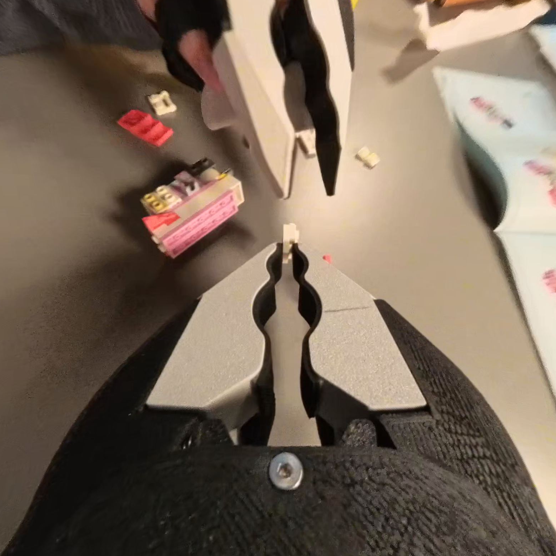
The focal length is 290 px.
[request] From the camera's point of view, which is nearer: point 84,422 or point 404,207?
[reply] point 84,422
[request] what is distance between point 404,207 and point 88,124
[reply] 229 mm
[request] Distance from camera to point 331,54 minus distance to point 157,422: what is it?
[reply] 74 mm
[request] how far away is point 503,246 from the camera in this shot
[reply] 208 mm
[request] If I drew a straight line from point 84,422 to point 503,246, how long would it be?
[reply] 260 mm
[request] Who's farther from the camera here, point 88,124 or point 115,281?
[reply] point 88,124
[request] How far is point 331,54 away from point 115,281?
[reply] 163 mm
